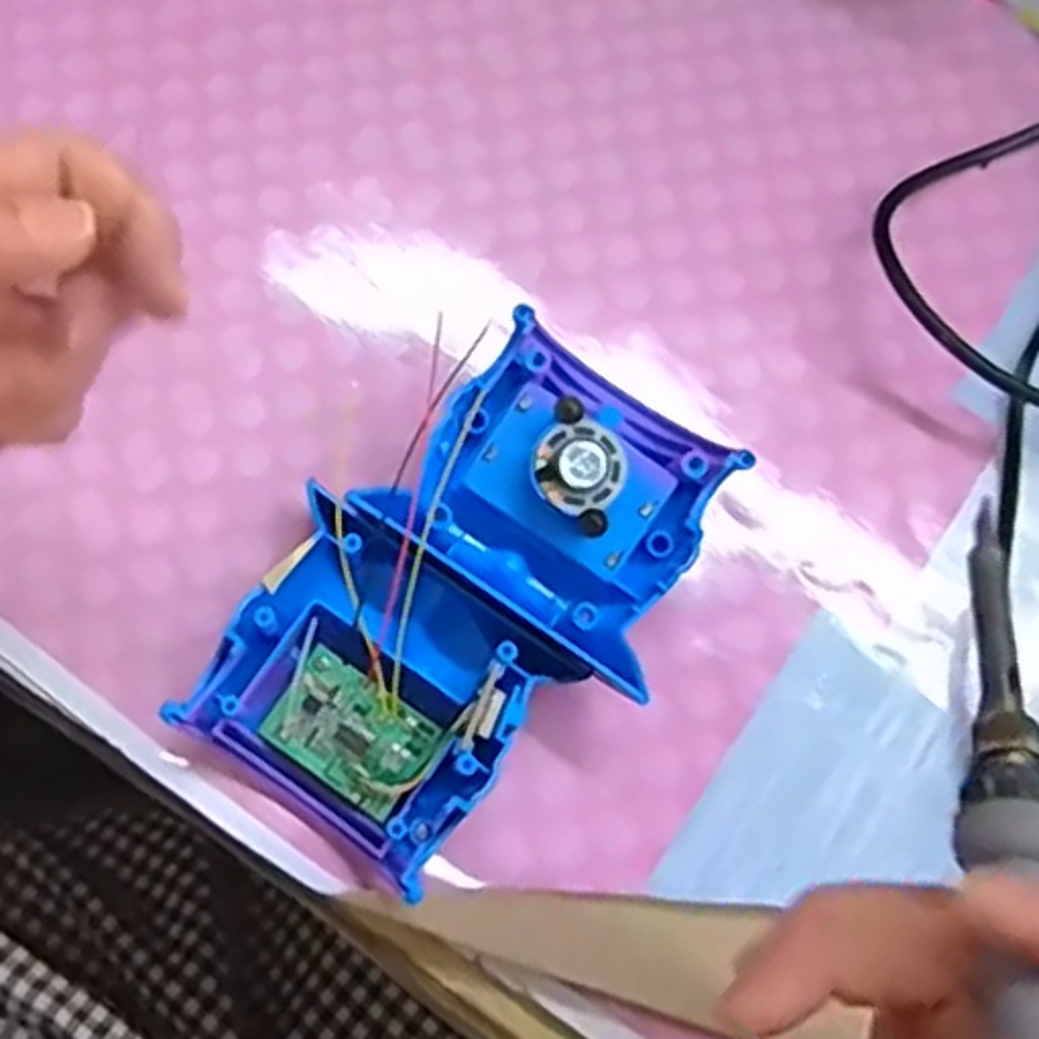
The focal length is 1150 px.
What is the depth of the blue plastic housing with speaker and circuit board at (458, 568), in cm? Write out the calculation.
Opposite edges: (628, 393), (314, 821)
Physical size ~ 15.2 cm
Size in the image = sqrt((628 - 314)**2 + (821 - 393)**2) = 531 px
Depth = focal length * physical size / size in the image = 1150 * 15.2 / 531 = 32.9 cm
